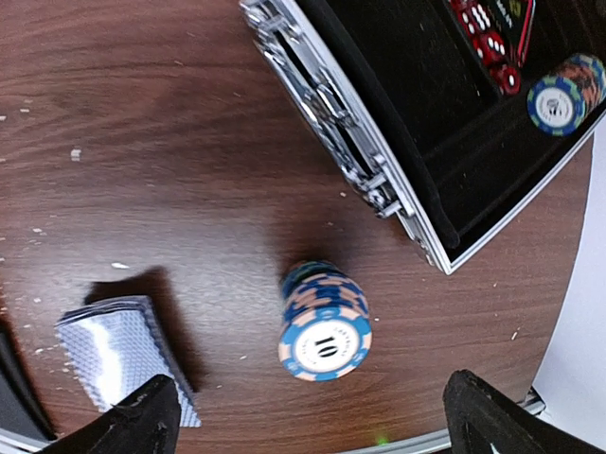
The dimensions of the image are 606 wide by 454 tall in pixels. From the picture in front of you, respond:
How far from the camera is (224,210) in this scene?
0.545 ft

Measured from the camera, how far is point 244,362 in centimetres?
19.1

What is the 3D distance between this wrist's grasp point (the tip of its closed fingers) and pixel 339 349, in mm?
41

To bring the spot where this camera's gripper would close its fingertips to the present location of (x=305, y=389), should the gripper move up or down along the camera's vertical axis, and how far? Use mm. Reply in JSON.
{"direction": "down", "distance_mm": 60}

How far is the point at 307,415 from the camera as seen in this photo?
21.2 centimetres

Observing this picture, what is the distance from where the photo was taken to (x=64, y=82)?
132 mm

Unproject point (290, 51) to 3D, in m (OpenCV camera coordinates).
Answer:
(-0.008, -0.084, 0.140)

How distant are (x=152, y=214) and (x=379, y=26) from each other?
15.6 cm

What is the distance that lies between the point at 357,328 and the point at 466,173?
0.110m

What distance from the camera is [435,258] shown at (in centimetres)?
15.4

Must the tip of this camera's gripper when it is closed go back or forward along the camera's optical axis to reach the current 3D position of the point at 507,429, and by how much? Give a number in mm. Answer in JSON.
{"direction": "back", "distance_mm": 36}

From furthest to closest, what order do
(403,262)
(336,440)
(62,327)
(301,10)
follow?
(336,440) → (403,262) → (62,327) → (301,10)

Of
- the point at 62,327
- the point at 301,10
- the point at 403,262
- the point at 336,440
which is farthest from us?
the point at 336,440

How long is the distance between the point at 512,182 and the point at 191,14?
199 mm

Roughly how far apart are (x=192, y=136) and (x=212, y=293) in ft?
0.288

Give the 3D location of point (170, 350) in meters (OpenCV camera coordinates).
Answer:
(-0.082, 0.075, 0.172)

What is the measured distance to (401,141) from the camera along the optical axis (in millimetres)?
126

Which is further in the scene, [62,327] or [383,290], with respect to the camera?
[383,290]

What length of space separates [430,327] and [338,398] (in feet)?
0.278

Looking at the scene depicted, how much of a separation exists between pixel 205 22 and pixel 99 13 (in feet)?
0.212

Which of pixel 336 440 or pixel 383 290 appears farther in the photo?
pixel 336 440

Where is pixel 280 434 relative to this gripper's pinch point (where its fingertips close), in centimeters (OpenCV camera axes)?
(-2.2, 10.9, 12.2)

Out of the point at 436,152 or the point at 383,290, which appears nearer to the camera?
the point at 436,152

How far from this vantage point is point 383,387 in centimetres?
21.7

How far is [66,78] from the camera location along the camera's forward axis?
5.17 inches

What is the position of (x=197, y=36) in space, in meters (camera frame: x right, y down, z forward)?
(-0.057, -0.098, 0.141)

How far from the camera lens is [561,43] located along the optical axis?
152 mm
